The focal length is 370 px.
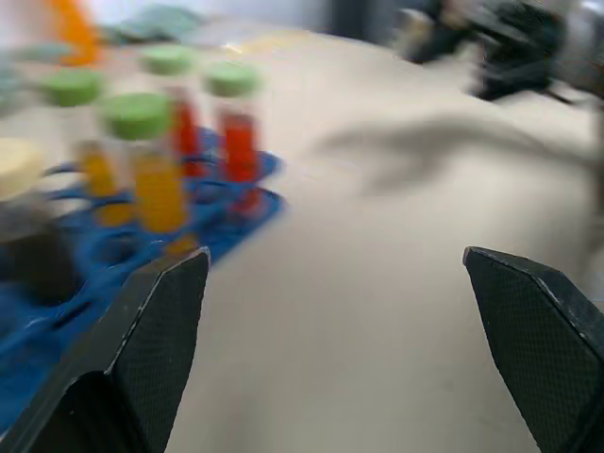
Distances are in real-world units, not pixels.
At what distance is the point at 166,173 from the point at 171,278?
14.4 cm

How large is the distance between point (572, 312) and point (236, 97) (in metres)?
0.215

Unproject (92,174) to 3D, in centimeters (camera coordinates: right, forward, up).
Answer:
(-14.2, 25.1, 3.5)

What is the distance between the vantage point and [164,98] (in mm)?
192

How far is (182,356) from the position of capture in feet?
0.259

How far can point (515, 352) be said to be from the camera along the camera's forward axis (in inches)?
3.04

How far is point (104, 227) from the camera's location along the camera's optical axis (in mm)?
230

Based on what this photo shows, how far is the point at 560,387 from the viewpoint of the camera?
6.4 cm

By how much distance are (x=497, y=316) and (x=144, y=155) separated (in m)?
0.178

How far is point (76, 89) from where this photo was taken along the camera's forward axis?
21.7cm

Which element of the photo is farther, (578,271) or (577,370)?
(578,271)

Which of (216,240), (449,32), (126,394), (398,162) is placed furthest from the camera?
(398,162)

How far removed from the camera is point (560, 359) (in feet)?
0.210

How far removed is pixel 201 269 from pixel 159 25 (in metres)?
0.838

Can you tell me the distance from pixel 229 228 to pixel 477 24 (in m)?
0.268

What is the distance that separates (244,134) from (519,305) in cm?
21.5

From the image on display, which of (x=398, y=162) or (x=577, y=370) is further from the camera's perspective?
(x=398, y=162)

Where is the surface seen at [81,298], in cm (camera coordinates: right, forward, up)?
(-11.2, 18.8, -3.7)

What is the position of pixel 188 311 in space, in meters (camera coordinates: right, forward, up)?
(-0.025, 0.083, -0.019)

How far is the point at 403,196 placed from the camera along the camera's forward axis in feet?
1.124

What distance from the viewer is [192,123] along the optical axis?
0.293 m

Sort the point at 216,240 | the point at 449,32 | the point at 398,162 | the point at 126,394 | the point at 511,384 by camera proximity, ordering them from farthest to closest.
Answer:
the point at 398,162, the point at 449,32, the point at 216,240, the point at 511,384, the point at 126,394

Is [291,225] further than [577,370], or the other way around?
[291,225]
